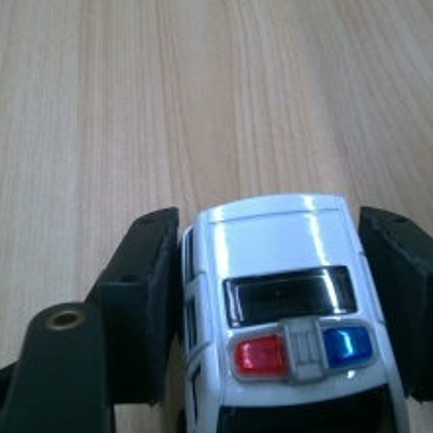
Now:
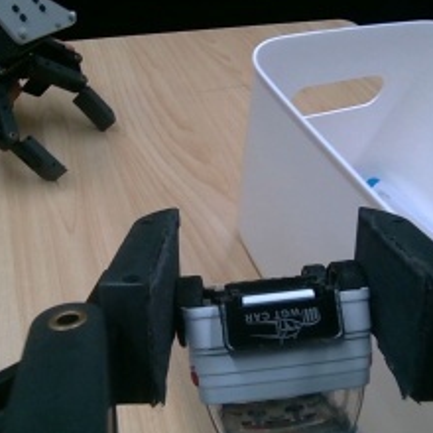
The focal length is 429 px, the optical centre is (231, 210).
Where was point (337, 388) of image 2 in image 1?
moved
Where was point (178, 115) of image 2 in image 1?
out of view
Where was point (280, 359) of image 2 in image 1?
moved
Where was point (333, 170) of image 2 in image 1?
out of view
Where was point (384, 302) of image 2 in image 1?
on the gripper
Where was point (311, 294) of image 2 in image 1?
moved
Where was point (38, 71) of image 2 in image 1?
out of view
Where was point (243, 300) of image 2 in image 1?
moved
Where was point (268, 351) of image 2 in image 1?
moved
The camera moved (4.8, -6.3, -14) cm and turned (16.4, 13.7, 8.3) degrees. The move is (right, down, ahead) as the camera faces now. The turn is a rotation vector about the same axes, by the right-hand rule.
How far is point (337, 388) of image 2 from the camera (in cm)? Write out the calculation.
Match in image 1: it moved, so can't triangulate
Estimated depth ≈ 9.0 cm
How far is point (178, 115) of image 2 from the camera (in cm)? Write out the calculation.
Match in image 1: out of view, so can't triangulate
Estimated depth ≈ 44.3 cm
